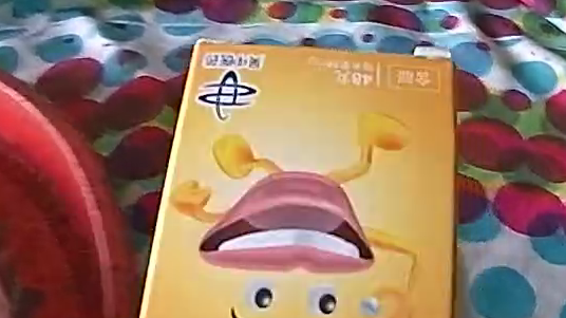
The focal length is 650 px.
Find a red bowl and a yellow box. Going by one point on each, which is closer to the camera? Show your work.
Red bowl: pixel (48, 124), depth ≈ 22.7 cm
Yellow box: pixel (294, 293), depth ≈ 9.6 cm
Comparison: 9.6 < 22.7
Closer: yellow box
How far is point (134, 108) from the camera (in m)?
0.287
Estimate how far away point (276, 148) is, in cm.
10.7
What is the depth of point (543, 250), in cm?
23.5
